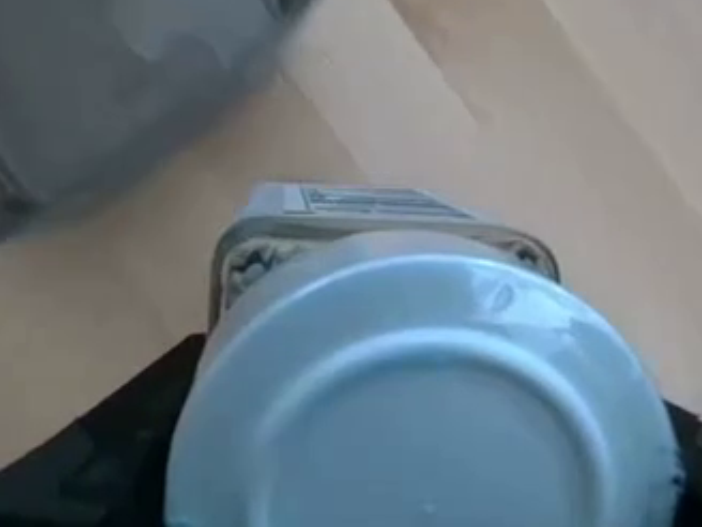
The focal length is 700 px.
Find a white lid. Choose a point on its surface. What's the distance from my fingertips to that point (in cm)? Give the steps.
Where the fingertips would meet: at (362, 365), depth ≈ 10.9 cm
White lid: at (424, 472), depth ≈ 6.1 cm
Ahead = object depth − fingertip depth = 6.1 − 10.9 = -4.8 cm
Right of the fingertips ≈ 0.1 cm
Down from the fingertips ≈ 0.1 cm
Total distance = √(ahead² + right² + down²) = √((-4.8)² + 0.1² + 0.1²) = 4.8 cm
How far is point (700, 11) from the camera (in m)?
0.264
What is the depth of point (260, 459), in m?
0.061
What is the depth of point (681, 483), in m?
0.064
